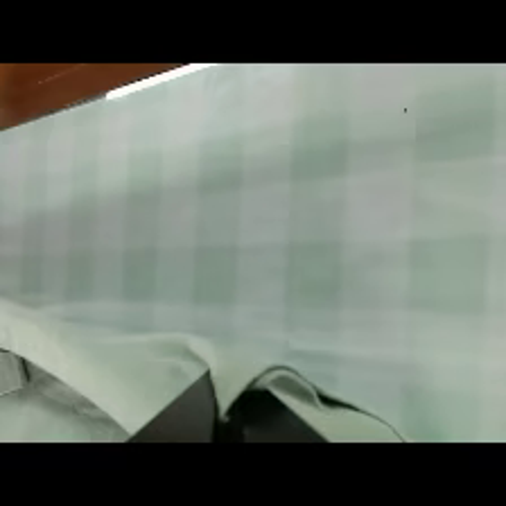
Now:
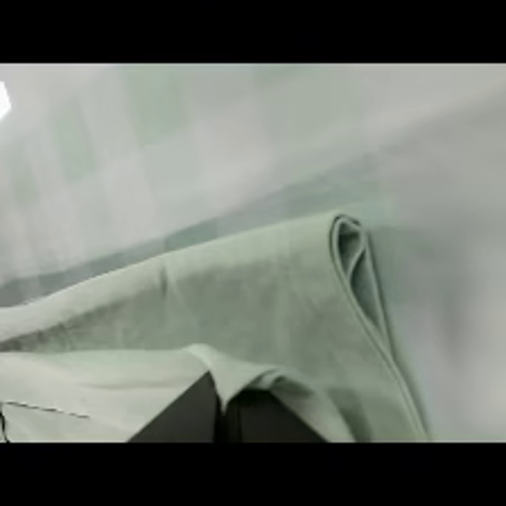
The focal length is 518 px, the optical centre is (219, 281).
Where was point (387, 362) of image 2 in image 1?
out of view
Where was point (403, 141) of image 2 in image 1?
out of view
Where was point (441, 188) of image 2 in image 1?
out of view
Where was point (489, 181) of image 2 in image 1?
out of view
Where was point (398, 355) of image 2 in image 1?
out of view
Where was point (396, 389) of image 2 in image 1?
out of view
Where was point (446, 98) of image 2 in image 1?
out of view
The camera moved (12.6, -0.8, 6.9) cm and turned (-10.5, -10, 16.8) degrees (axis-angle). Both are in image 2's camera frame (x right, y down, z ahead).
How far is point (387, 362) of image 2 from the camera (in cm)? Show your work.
Same point in image 1: out of view, so can't triangulate
Depth by eye ≈ 17.7 cm
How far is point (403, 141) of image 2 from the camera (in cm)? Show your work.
Same point in image 1: out of view, so can't triangulate
Depth by eye ≈ 15.4 cm
